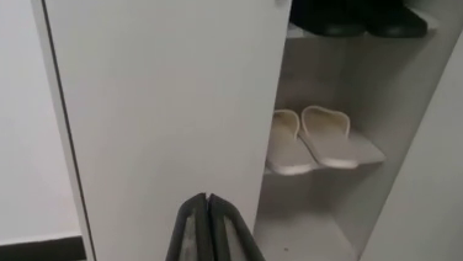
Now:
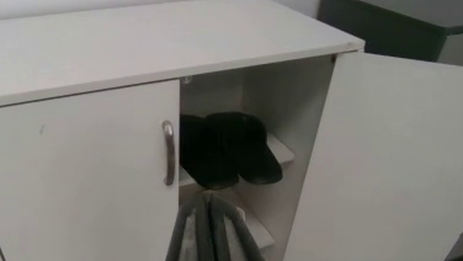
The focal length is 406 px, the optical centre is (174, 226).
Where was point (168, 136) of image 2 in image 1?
out of view
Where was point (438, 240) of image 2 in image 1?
out of view
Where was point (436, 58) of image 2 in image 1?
out of view
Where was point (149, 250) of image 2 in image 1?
[238, 97]
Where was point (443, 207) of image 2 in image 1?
out of view
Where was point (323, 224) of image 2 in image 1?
out of view
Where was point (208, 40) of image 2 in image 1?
out of view
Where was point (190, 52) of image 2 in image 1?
out of view
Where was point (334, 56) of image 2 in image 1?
out of view
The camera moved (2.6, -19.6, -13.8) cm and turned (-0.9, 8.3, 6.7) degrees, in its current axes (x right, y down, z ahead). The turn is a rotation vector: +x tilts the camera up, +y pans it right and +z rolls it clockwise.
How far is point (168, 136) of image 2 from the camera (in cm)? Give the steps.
Match in image 1: out of view, so can't triangulate
Depth ≈ 47.6 cm
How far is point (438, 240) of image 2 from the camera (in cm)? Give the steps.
Match in image 1: out of view, so can't triangulate
Depth ≈ 64.5 cm
